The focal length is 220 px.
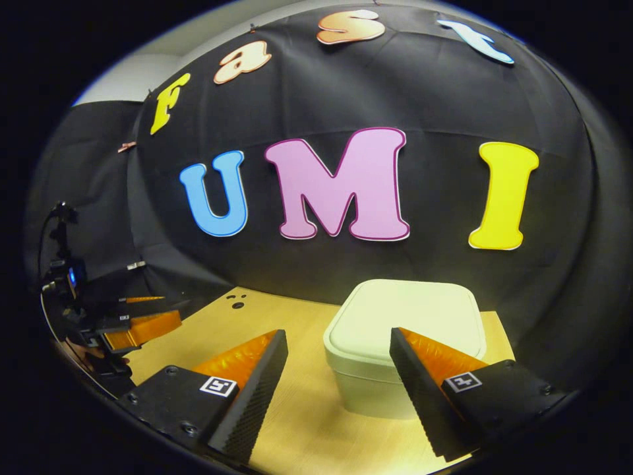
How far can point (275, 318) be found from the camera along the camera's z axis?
0.696m

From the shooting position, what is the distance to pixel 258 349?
110mm

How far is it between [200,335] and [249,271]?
1.142 feet

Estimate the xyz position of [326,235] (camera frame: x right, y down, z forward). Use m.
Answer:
(0.027, -0.007, 0.557)

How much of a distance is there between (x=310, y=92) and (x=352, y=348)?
0.587 meters

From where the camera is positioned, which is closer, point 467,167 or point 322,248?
point 467,167

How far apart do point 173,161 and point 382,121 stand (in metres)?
0.740

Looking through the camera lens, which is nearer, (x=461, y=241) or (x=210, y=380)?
(x=210, y=380)

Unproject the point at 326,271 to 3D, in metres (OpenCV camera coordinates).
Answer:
(0.030, 0.117, 0.636)

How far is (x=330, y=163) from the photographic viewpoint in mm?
465

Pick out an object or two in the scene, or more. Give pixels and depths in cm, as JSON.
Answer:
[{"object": "garbage bin", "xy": [378, 356], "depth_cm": 18.6}]

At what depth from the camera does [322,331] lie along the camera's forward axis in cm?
60.3

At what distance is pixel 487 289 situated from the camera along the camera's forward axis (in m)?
0.449

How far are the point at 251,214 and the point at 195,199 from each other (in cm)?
24.3

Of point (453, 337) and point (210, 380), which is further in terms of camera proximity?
point (453, 337)

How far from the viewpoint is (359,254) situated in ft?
1.811

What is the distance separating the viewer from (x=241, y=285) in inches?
35.36

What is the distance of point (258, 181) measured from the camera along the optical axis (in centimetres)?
55.5
